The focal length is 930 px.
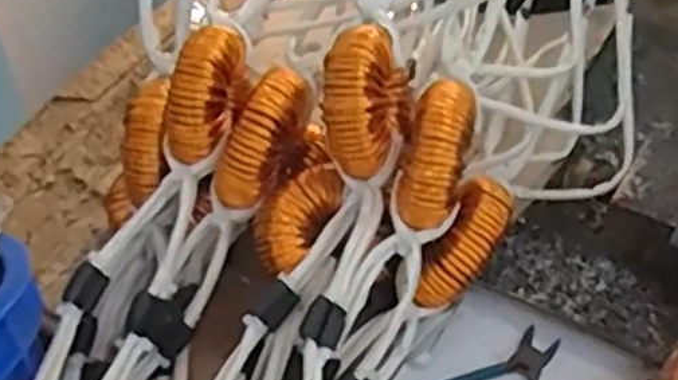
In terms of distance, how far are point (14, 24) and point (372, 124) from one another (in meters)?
1.052

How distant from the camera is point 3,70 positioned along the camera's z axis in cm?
158.2

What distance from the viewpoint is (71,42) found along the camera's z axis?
5.282ft

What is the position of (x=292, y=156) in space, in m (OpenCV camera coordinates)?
(-0.039, -0.028, 0.790)

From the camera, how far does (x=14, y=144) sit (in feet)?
3.105

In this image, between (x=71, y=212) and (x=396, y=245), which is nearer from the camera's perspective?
(x=396, y=245)

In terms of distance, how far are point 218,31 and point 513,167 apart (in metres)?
0.259

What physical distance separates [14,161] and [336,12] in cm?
35.9

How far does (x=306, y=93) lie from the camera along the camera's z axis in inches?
28.86

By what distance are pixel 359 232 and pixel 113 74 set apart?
434 mm

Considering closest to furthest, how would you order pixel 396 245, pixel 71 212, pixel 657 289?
pixel 396 245 → pixel 657 289 → pixel 71 212

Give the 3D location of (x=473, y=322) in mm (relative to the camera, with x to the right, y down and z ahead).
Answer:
(105, 103, 726)

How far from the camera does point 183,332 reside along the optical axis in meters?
0.722

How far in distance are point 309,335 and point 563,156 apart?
0.287 m

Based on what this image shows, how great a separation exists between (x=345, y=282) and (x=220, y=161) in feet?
0.467

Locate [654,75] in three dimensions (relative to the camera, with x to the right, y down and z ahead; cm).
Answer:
(32.2, -11.6, 92.8)

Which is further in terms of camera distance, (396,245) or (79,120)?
(79,120)

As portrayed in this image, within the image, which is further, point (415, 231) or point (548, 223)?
point (548, 223)

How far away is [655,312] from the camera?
72.9 centimetres

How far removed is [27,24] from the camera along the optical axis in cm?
154.4

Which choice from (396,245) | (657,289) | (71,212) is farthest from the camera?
(71,212)

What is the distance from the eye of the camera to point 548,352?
708mm

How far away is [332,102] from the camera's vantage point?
0.655 m
